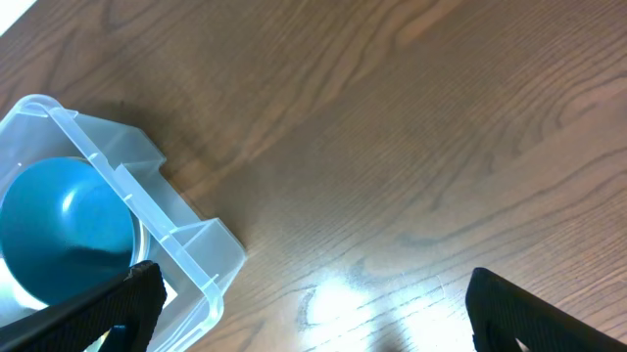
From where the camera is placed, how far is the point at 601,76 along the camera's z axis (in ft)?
1.100

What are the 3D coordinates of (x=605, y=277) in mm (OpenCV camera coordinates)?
(329, 114, 351)

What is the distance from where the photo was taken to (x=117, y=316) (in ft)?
0.253

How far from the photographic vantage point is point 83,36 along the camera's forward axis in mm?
422

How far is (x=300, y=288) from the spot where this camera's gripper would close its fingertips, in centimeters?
33.2

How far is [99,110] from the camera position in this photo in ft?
1.405

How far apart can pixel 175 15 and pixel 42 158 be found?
0.759 feet

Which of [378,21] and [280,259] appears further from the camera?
[280,259]

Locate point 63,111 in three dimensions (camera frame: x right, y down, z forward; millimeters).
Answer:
(-228, -58, 290)

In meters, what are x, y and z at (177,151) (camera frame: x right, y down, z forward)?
(-0.174, -0.031, 0.416)

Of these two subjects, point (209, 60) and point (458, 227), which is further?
point (209, 60)

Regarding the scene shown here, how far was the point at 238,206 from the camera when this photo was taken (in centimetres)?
41.0

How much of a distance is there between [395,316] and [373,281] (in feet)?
0.169

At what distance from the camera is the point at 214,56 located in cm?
39.8

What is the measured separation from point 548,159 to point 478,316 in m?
0.345

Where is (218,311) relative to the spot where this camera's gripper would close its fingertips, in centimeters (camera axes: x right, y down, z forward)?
(-8.4, 9.1, 19.5)

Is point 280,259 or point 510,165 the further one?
point 280,259

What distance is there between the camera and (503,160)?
0.357 metres

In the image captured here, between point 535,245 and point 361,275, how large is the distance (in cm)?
20.0

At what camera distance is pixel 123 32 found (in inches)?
16.25

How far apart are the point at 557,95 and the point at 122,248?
0.549m

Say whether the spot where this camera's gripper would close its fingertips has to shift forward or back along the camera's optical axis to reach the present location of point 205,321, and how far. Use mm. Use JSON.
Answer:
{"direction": "forward", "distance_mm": 191}

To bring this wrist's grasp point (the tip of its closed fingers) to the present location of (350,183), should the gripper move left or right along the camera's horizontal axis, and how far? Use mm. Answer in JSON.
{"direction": "right", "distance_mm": 48}

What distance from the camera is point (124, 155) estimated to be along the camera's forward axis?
0.341 meters

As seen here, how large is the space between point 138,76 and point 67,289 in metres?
0.274
